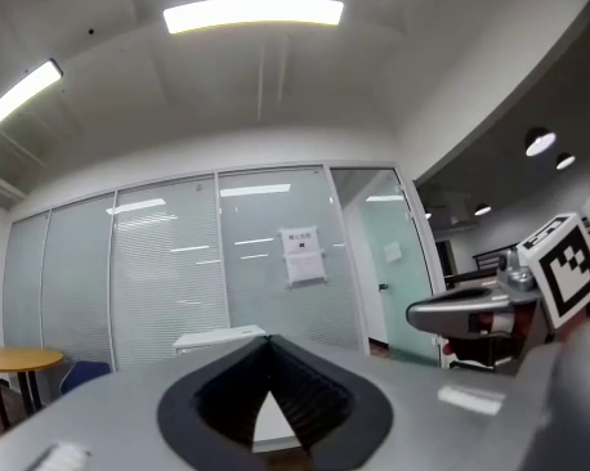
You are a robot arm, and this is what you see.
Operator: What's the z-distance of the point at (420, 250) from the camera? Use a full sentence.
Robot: The depth of the point at (420, 250) is 1.91 meters.
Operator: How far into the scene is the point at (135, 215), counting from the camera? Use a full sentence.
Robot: Measured from the camera, the point at (135, 215) is 1.43 meters away.
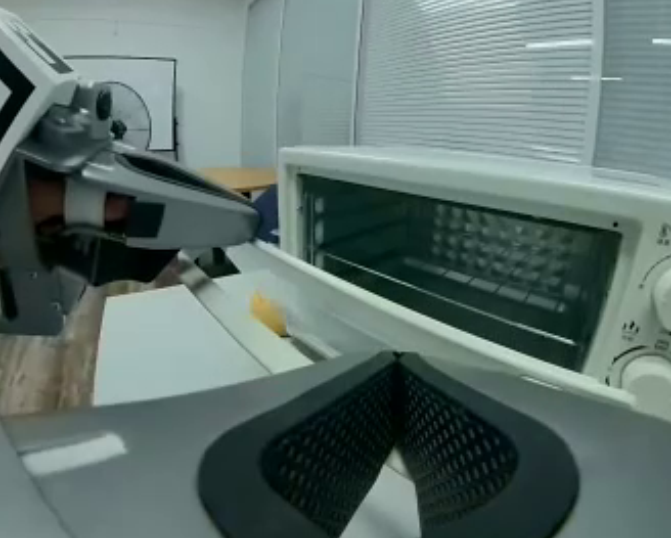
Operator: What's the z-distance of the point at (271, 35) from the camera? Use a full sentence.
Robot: The depth of the point at (271, 35) is 2.07 meters.
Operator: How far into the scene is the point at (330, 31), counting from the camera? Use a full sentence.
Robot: Measured from the camera, the point at (330, 31) is 1.40 meters away.
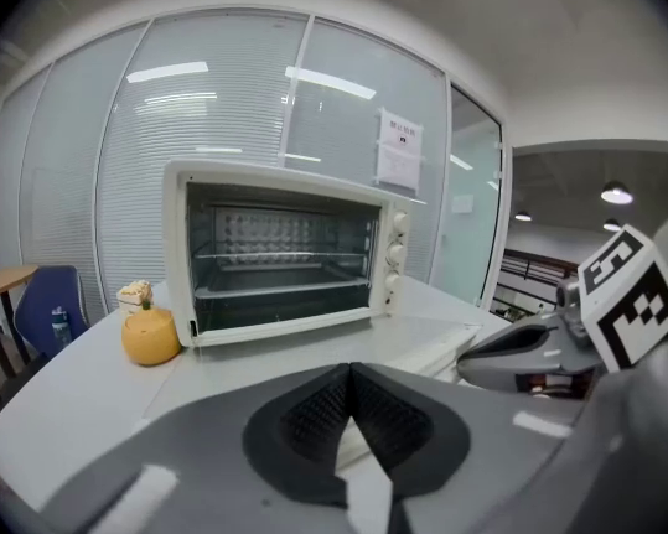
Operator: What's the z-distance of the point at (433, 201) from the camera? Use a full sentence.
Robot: The depth of the point at (433, 201) is 1.15 meters.
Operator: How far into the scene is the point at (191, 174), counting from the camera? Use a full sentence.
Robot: Measured from the camera, the point at (191, 174) is 0.18 meters away.
